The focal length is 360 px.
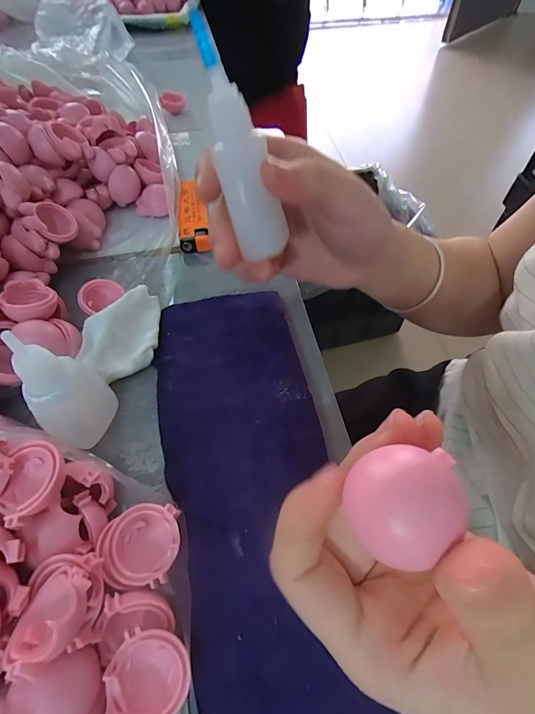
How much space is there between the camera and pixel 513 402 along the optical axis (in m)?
0.233

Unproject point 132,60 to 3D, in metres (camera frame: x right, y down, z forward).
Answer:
(-0.197, -0.431, 0.524)

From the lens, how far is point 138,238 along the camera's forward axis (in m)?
0.288

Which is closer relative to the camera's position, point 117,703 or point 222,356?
point 117,703

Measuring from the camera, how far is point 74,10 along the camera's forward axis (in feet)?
1.538

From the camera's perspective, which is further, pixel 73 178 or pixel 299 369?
pixel 73 178

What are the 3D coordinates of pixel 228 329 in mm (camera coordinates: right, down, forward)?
(-25, -18, 233)

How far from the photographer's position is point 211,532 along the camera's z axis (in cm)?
16.4

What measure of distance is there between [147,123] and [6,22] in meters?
0.520

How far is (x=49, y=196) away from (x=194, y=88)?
1.622ft

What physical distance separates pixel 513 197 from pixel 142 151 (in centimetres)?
153.7

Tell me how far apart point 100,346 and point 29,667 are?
5.73 inches

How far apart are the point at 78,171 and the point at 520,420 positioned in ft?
1.217

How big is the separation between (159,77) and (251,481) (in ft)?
2.060

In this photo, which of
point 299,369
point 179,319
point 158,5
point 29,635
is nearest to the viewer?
point 29,635

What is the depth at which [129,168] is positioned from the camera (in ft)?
0.945

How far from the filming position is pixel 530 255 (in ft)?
0.756

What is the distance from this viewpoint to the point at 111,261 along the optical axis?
0.276m

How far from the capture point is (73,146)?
261 millimetres

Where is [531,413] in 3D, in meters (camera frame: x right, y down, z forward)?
(0.164, 0.035, 0.223)

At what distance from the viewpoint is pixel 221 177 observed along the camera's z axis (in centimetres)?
15.5

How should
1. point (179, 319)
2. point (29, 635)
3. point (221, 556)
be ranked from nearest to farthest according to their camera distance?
point (29, 635)
point (221, 556)
point (179, 319)

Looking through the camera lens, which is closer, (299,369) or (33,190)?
(299,369)
